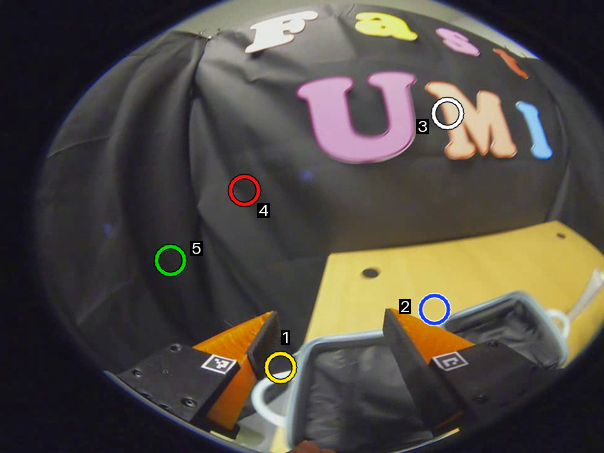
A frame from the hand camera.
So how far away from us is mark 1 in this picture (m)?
0.673

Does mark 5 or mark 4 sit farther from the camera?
mark 4

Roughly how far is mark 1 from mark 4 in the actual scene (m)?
0.826

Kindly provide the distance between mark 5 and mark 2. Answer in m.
0.682

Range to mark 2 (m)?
0.335

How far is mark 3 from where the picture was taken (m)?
0.362

